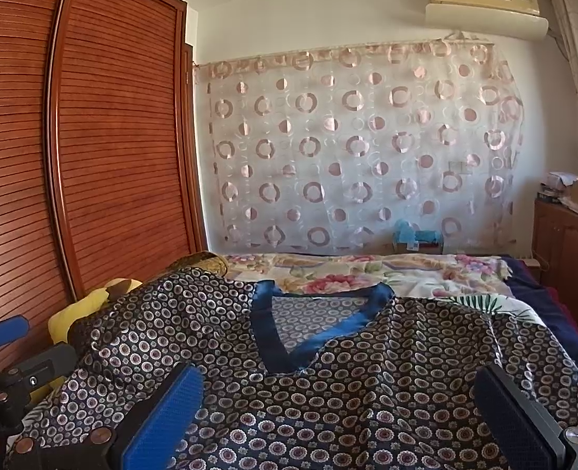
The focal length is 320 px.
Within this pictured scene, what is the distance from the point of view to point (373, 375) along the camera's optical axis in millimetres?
245

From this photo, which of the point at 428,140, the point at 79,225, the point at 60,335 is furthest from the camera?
the point at 428,140

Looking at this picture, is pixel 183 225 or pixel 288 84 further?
pixel 288 84

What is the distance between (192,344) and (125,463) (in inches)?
12.67

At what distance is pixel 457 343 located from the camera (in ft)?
0.922

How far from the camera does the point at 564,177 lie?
5.004ft

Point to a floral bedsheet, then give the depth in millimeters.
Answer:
(367, 269), 1310 millimeters

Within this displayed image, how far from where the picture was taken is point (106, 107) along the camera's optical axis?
90.9 cm

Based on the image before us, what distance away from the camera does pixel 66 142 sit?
0.757 metres

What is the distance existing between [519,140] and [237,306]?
2.272 metres

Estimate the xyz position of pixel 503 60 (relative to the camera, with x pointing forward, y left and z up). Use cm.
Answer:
(173.7, -142.6, 131.1)

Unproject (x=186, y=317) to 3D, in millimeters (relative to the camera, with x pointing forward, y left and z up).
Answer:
(394, 131, -99)

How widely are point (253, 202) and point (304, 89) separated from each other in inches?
35.12

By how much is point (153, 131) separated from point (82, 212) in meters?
0.467

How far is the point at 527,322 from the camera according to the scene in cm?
29.9

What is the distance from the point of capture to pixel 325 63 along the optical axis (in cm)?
210.0

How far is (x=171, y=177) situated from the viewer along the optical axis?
1.318 m

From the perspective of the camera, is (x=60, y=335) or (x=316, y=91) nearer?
(x=60, y=335)
